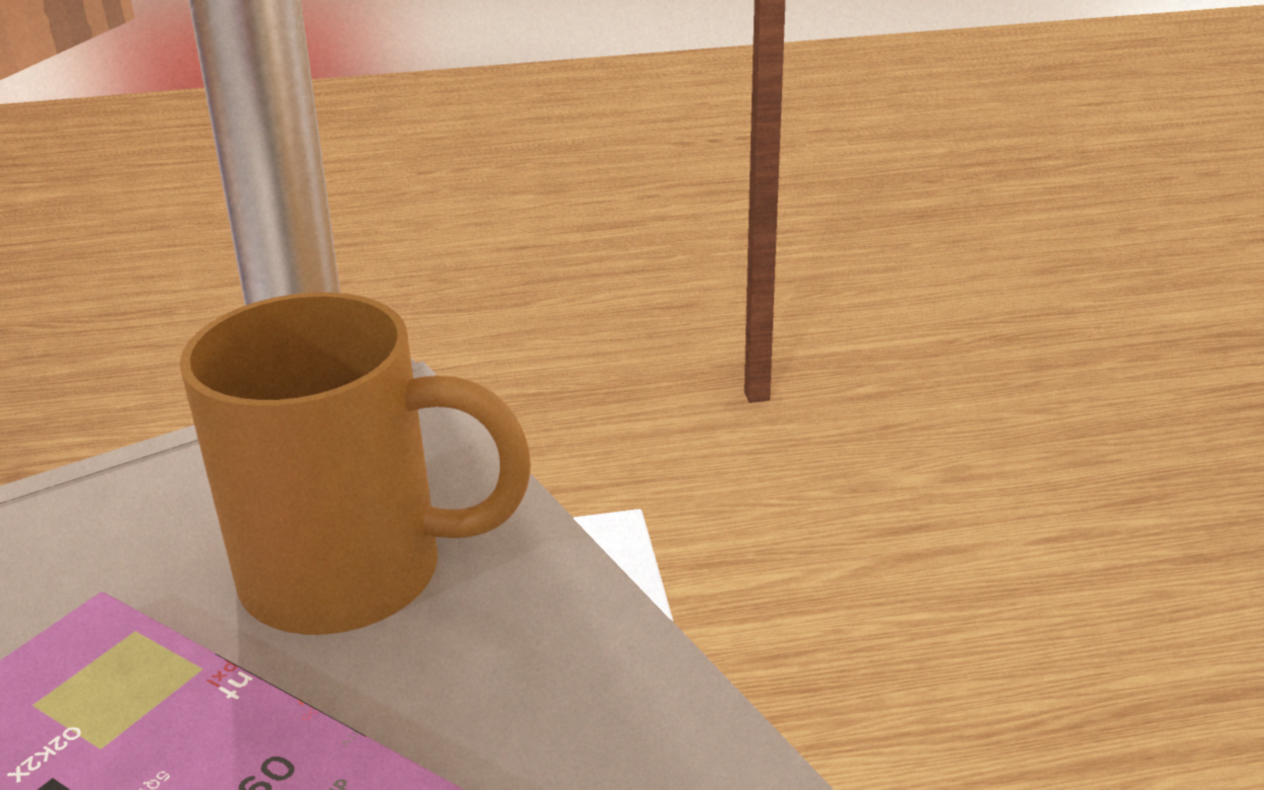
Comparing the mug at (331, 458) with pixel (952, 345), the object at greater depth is pixel (952, 345).
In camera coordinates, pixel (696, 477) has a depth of 2.8 m.
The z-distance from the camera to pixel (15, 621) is 0.4 m.
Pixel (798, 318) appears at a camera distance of 3.4 m.
